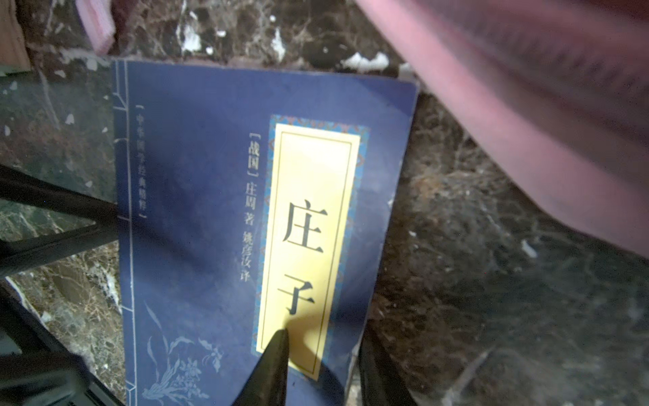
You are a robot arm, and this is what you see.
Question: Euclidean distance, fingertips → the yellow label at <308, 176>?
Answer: 63 mm from the fingertips.

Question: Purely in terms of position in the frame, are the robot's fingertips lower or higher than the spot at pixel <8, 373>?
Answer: In the frame, the robot's fingertips appear higher than the spot at pixel <8, 373>.

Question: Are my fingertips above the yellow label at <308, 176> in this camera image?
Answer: No.

